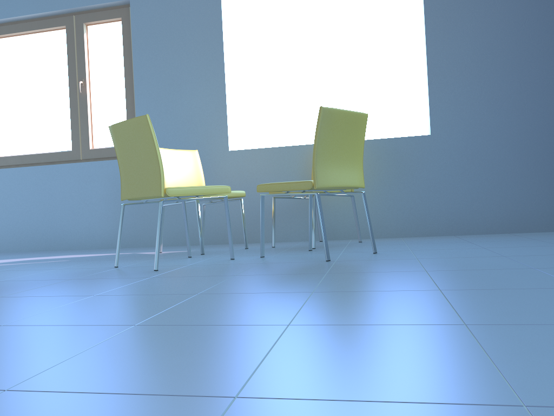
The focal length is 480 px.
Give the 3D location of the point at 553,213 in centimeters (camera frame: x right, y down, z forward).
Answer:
(185, 3, 320)

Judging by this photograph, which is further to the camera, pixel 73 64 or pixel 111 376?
pixel 73 64

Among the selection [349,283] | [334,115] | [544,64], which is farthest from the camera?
[544,64]

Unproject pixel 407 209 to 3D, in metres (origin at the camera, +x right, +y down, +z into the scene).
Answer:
(0.92, 0.01, 3.40)

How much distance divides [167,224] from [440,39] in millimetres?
2421

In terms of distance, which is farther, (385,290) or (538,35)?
(538,35)

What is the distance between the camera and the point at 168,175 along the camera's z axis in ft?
10.4

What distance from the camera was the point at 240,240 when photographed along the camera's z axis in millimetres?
3649

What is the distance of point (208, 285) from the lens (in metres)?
1.62

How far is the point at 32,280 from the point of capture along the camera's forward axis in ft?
6.67

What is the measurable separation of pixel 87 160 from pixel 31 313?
2935 mm

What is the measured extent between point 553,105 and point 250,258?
2.31 metres

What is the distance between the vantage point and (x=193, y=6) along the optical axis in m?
3.71

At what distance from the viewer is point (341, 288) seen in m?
1.42

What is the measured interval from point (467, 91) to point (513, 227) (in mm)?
984

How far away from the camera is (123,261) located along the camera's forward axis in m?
2.70

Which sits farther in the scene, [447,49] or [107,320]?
[447,49]

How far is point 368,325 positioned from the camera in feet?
3.19

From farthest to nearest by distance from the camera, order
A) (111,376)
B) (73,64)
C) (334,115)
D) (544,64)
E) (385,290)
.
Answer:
(73,64)
(544,64)
(334,115)
(385,290)
(111,376)

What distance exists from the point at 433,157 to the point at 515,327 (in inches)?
103

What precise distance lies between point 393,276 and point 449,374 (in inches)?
37.4

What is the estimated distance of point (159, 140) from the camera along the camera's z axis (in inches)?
149

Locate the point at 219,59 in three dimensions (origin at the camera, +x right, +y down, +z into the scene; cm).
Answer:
(-44, -113, 367)
